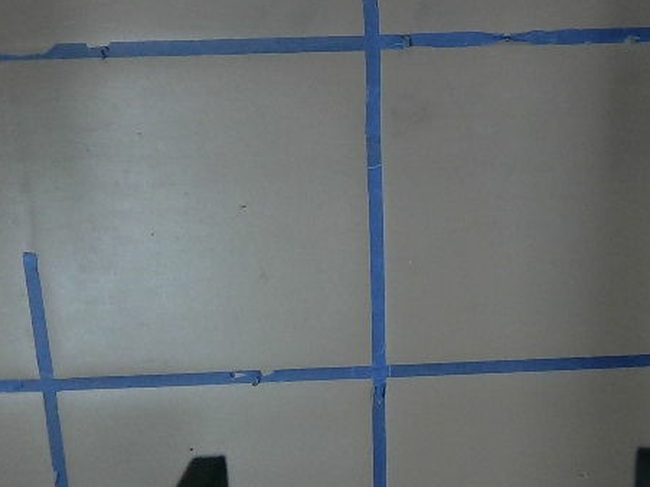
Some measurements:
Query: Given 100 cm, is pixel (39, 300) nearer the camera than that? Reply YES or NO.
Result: YES.
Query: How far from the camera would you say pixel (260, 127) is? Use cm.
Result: 46.7
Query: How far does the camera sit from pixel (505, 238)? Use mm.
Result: 480
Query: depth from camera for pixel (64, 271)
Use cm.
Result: 49.9
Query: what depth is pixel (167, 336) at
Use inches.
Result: 20.0
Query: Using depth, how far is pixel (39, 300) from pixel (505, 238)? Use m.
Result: 0.341
